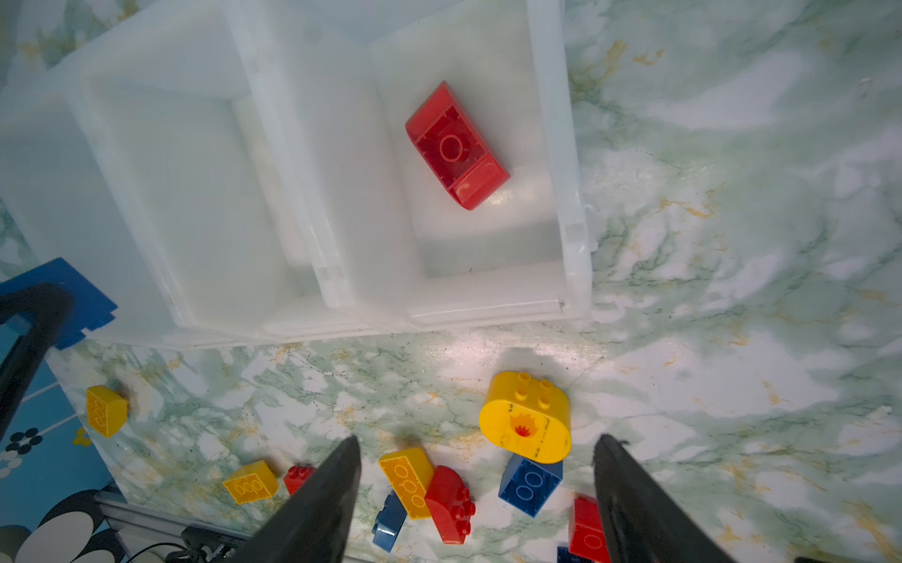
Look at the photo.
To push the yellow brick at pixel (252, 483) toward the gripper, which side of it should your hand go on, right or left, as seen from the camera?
left
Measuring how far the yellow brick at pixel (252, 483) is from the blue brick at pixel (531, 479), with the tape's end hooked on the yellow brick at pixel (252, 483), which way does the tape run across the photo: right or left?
right
